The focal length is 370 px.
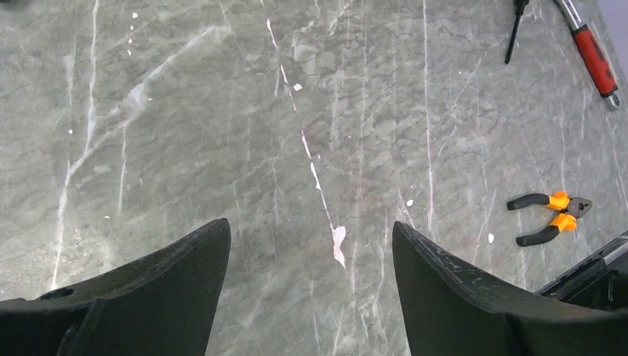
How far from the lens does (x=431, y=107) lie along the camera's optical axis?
37.2 cm

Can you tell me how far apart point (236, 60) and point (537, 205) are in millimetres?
359

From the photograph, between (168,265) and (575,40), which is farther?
(575,40)

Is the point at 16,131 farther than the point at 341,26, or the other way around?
the point at 341,26

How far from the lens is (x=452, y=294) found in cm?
8.2

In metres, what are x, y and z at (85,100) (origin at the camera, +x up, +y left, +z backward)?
(0.049, 0.146, -0.239)

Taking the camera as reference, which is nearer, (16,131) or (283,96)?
(16,131)

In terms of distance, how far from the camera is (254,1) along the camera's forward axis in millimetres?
310

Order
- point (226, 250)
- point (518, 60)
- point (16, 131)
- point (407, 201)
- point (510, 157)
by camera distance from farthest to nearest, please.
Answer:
point (518, 60), point (510, 157), point (407, 201), point (16, 131), point (226, 250)

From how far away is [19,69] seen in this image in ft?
0.746

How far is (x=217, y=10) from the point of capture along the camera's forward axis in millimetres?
293

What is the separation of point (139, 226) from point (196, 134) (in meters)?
0.073

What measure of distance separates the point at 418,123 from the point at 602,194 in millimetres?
315

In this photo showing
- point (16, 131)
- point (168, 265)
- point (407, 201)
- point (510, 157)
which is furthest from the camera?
point (510, 157)

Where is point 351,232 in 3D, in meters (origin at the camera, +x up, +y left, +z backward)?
(-0.045, -0.031, -0.300)

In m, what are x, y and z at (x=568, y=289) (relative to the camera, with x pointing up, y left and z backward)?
(-0.126, -0.287, -0.400)

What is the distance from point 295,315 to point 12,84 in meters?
0.233

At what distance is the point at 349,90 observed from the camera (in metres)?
0.331

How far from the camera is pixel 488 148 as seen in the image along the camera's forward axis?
396mm

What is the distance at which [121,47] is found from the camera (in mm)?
256

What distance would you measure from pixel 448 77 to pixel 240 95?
0.764 ft

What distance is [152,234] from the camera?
0.238 m
